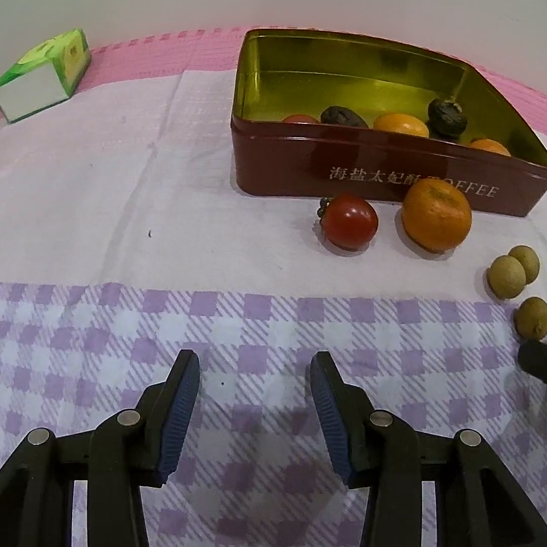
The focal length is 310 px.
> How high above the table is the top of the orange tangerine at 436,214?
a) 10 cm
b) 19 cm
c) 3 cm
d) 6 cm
c)
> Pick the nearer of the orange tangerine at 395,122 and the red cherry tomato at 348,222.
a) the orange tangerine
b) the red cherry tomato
b)
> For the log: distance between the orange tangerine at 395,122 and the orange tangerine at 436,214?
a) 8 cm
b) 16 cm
a)
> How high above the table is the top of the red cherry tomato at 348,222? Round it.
2 cm
